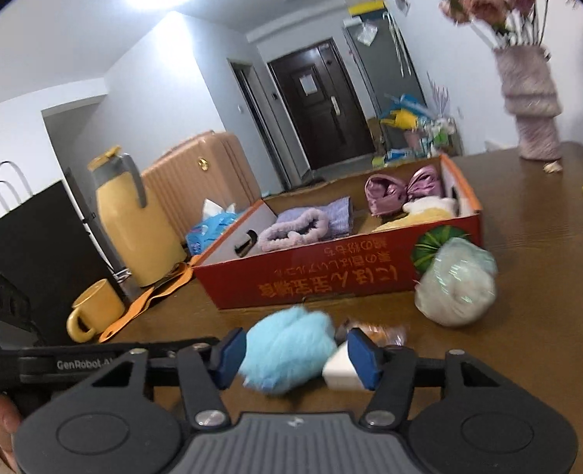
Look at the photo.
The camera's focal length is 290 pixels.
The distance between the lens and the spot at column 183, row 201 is 2.2 feet.
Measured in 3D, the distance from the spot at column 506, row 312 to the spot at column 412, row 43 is 8.9 feet.
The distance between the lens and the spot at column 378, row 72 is 8.3 feet.
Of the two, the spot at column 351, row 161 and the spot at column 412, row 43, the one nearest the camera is the spot at column 412, row 43.
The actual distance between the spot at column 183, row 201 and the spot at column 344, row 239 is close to 1.7 feet.
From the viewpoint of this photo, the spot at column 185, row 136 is 9.4 feet away.
